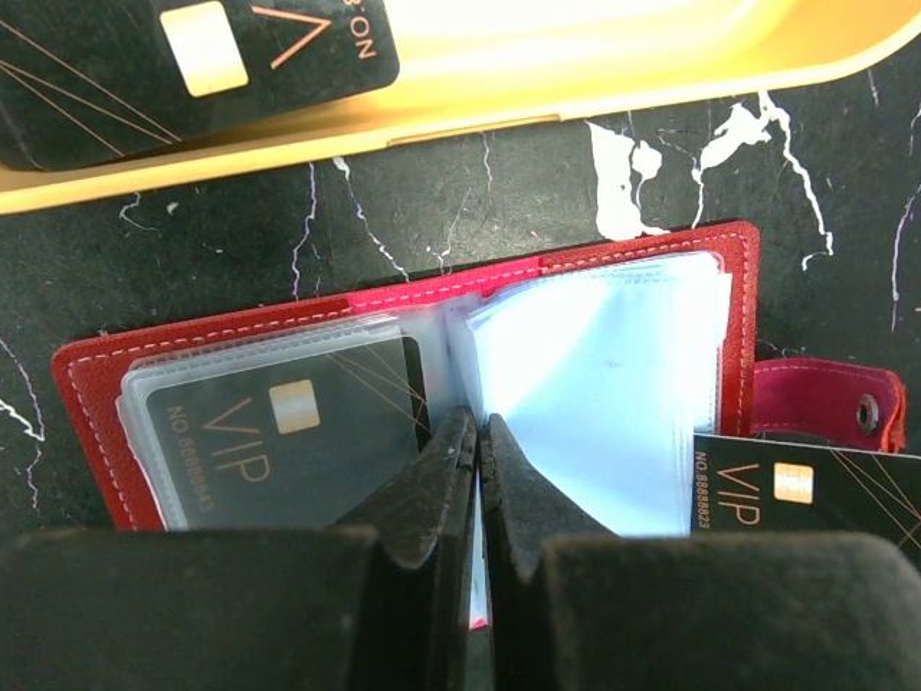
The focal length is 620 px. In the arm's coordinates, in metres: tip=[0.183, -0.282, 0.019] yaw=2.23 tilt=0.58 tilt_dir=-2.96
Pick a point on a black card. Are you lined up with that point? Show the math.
Black card: pixel (773, 485)
Spot straight below the gripper: (469, 416)
Error right in the image ~ 0.070 m
Error up in the image ~ -0.015 m
Image right, in the arm's axes = (cos(yaw), sin(yaw)) = (cos(2.23), sin(2.23)) = (-0.612, 0.790)
Image up, in the arm's axes = (-sin(yaw), cos(yaw)) = (-0.790, -0.612)
Move = error right * image right + error up * image up = 0.070 * (-0.612, 0.790) + (-0.015) * (-0.790, -0.612) = (-0.031, 0.064) m
Goal = tip + move = (0.183, -0.282) + (-0.031, 0.064) = (0.152, -0.218) m
Distance to move = sqrt((-0.031)**2 + 0.064**2) = 0.071 m
Lined up (within 0.02 m)? 0.071 >= 0.02, so no
